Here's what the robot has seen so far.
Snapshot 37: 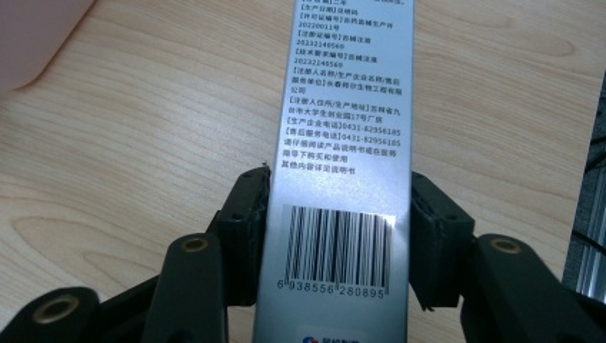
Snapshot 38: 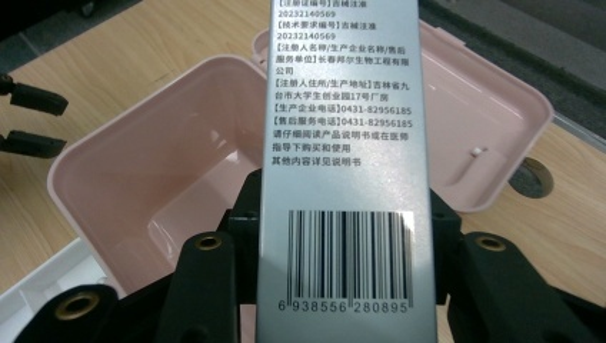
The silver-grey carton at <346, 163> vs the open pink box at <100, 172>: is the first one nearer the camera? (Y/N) Y.
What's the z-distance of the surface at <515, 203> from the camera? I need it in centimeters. 31.6 cm.
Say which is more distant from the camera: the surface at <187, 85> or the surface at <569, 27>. The surface at <569, 27>.
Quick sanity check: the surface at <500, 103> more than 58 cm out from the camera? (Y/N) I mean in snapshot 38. N.
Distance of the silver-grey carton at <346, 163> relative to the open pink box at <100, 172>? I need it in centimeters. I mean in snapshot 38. 22.1 cm.
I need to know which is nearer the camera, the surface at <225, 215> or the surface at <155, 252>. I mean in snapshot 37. The surface at <225, 215>.
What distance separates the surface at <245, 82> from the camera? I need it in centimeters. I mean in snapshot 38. 25.8 cm.
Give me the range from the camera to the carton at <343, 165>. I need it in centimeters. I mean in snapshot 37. 8.0 cm.
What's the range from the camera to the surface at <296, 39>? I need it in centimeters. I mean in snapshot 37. 8.8 cm.
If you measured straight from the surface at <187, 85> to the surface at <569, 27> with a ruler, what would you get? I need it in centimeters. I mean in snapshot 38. 162.1 cm.
